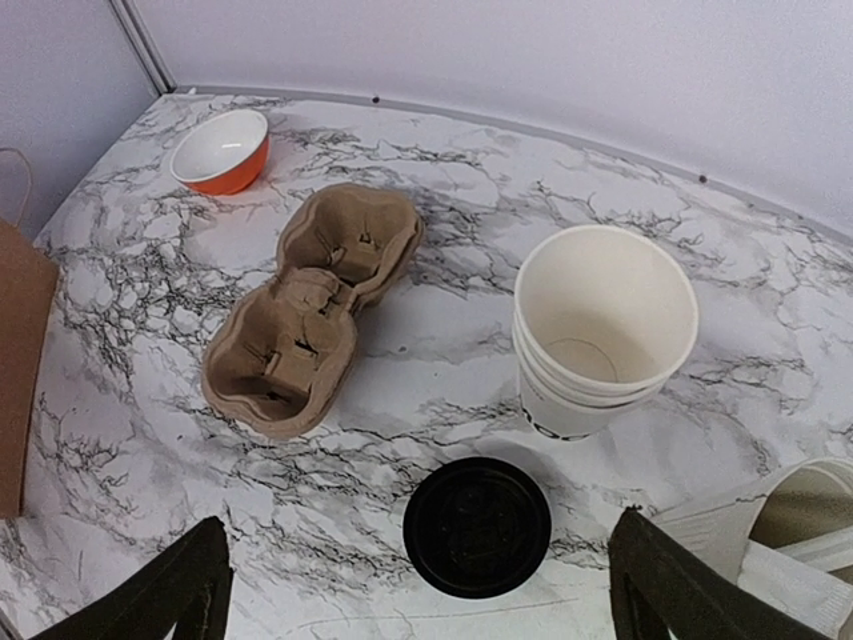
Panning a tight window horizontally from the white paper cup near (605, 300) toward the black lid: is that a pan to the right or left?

Left

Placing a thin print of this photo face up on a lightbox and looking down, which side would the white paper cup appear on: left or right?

Right

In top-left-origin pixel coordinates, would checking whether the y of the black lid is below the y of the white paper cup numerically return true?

No

